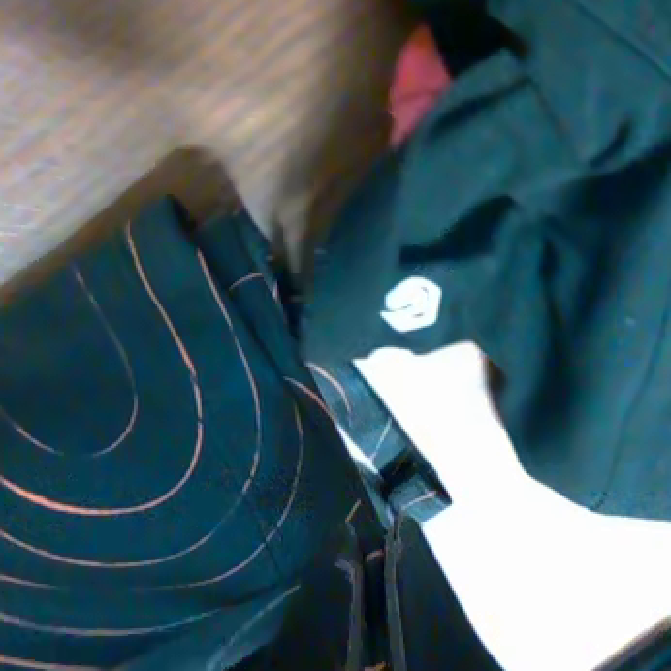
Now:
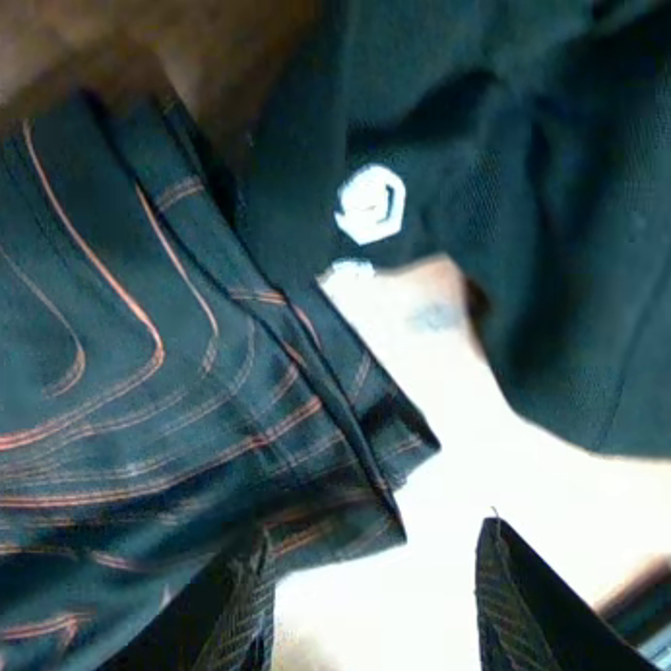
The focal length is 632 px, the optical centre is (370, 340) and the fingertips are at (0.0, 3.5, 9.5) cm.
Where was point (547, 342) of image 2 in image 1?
[555, 414]
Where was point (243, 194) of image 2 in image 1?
[311, 297]
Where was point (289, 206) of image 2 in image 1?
[347, 305]
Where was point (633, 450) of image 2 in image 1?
[629, 510]
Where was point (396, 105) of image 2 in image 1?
[436, 229]
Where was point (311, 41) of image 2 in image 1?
[372, 185]
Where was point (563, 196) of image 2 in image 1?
[568, 297]
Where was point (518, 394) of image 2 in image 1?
[529, 457]
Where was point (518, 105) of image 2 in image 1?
[533, 224]
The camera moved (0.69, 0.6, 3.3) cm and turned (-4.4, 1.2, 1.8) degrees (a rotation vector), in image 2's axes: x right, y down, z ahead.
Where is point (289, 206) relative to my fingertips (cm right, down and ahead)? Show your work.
Match in image 1: (347, 305)
Lens distortion: small
Without the rotation = (347, 305) rotated by (4.4, -1.2, -1.8) degrees = (332, 257)
Disparity in y = 257 - 206 = 51 px
Pixels from centre = 257 - 340 = -83 px
Depth = (focal length * move down - pixels from centre * move ahead) / disparity = (632 * 0.6 - (-83) * 3.3) / 51 = (379.2 - (-273.9)) / 51 = 653.1 / 51 = 12.8 cm
Right of the camera = (x - centre x) * depth / focal length = (289 - 370) * 12.8 / 632 = -1.6 cm
Down from the camera = (y - centre y) * depth / focal length = (206 - 340) * 12.8 / 632 = -2.7 cm
From the fingertips = (right, down, depth) - fingertips = (-1.6, -2.7, 12.8) - (0.0, 3.5, 9.5) = (-1.6, -6.2, 3.3) cm
Would closing now pinch that exact spot? no
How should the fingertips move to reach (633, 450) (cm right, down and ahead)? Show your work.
Match in image 1: (629, 510)
Lens distortion: small
Without the rotation = (629, 510) rotated by (4.4, -1.2, -1.8) degrees = (614, 450)
Disparity in x = 614 - 633 = -19 px
Pixels from centre = 614 - 370 = 244 px
Depth = (focal length * move right - pixels from centre * move ahead) / disparity = (632 * 0.69 - 244 * 3.3) / (-19) = (436.08 - 805.2) / (-19) = -369.12 / (-19) = 19.4 cm
Right of the camera = (x - centre x) * depth / focal length = (633 - 370) * 19.4 / 632 = 8.1 cm
Down from the camera = (y - centre y) * depth / focal length = (450 - 340) * 19.4 / 632 = 3.4 cm
From the fingertips = (right, down, depth) - fingertips = (8.1, 3.4, 19.4) - (0.0, 3.5, 9.5) = (8.1, -0.1, 9.9) cm
Would closing now pinch that exact spot? no
